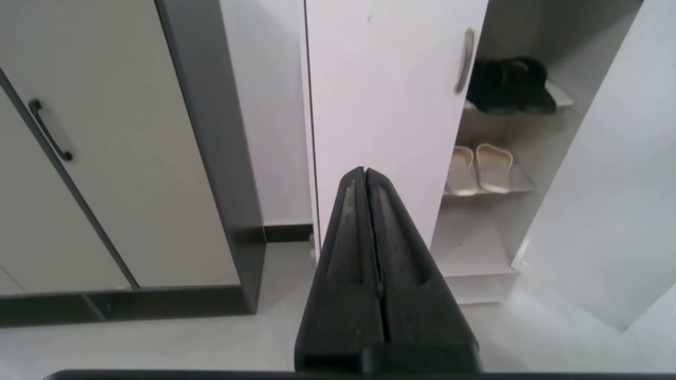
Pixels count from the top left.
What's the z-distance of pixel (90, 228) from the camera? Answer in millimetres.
Estimated at 634 millimetres.
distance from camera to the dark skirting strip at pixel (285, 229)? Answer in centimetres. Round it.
100 centimetres from the camera.
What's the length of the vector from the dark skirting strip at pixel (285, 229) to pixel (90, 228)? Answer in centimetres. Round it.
Roughly 48 centimetres.
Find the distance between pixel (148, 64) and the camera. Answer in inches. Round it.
Somewhere near 18 inches.
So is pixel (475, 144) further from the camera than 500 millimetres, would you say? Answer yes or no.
Yes.
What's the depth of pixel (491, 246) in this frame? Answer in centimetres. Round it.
It's about 82 centimetres away.
